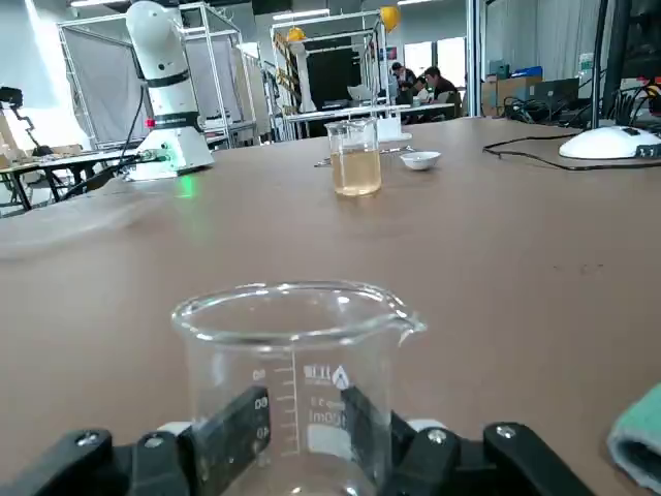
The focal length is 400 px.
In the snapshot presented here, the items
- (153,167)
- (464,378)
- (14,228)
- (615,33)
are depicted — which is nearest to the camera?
(464,378)

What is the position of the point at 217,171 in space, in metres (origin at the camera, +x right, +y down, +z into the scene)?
(-0.300, -0.206, 1.046)

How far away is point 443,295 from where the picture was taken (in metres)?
0.263

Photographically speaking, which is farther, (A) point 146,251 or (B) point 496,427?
(A) point 146,251

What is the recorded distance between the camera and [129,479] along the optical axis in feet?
0.300

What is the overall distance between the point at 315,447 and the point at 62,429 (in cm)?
15.3

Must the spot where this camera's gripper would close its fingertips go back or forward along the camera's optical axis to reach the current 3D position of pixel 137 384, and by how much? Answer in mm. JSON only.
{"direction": "forward", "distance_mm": 53}

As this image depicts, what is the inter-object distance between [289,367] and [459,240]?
28.9cm

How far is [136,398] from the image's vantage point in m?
0.199

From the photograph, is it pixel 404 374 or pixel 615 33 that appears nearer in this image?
pixel 404 374

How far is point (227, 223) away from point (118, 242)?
0.134m

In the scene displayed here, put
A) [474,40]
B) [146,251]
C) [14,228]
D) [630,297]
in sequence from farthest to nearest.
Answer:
[474,40]
[14,228]
[146,251]
[630,297]

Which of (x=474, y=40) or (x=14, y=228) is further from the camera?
(x=474, y=40)

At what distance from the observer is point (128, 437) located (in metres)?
0.174

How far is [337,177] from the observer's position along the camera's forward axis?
574 millimetres

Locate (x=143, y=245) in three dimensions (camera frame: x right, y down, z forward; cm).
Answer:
(-21.8, -0.5, 45.9)

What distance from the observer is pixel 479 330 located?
0.219 metres

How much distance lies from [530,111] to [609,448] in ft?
4.481

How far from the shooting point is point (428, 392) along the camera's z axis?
17.9 centimetres

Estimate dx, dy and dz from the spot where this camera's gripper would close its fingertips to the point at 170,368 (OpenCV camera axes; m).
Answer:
(-0.081, 0.011, 0.065)

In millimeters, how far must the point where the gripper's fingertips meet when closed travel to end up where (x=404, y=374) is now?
57

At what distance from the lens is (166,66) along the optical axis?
956mm

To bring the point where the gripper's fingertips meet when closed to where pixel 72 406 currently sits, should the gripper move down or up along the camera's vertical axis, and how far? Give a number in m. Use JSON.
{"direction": "down", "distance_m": 0.024}

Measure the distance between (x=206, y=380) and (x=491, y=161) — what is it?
702mm

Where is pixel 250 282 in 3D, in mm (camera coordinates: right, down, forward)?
(-65, 26, 319)

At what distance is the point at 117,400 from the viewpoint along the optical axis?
0.199 metres

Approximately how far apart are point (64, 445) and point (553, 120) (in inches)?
53.78
